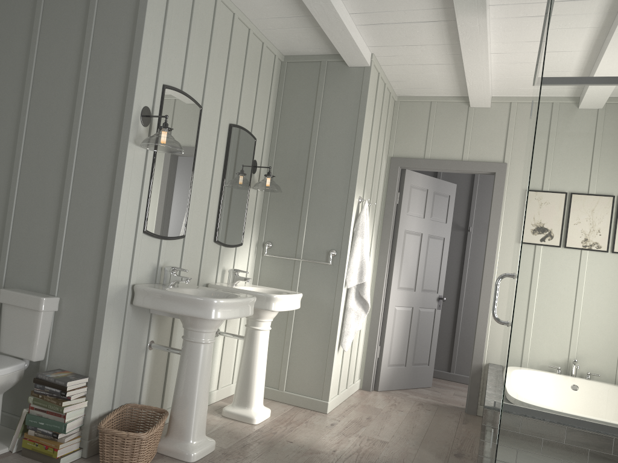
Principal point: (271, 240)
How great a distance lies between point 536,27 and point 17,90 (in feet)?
10.4

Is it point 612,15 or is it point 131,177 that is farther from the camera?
point 131,177

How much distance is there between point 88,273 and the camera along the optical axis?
9.23 ft

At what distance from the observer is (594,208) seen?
185 cm

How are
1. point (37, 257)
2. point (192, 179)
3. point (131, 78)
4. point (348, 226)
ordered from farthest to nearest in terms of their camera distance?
1. point (348, 226)
2. point (192, 179)
3. point (37, 257)
4. point (131, 78)

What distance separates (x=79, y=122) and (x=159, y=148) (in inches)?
17.7

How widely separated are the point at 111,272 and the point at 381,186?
2.95 m

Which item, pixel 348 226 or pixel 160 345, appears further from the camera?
pixel 348 226

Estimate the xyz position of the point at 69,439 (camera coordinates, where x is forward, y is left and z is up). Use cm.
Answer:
(264, 100, -99)

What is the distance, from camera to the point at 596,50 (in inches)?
74.0

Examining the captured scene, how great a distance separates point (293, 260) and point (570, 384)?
258 centimetres

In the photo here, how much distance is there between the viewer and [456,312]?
5.95 m

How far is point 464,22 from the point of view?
10.5 feet

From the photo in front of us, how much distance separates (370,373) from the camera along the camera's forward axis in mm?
4950

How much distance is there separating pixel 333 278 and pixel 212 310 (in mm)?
1599

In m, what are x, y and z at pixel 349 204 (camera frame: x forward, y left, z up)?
(4.10, -0.60, 0.28)

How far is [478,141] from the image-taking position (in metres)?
4.74

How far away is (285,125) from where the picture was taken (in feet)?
14.3

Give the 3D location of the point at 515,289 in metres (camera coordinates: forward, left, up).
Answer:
(1.93, -0.88, -0.18)

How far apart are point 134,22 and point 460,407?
13.4 feet

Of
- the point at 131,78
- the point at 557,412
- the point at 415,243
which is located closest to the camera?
the point at 557,412

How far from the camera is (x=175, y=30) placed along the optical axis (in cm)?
303

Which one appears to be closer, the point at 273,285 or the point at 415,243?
the point at 273,285
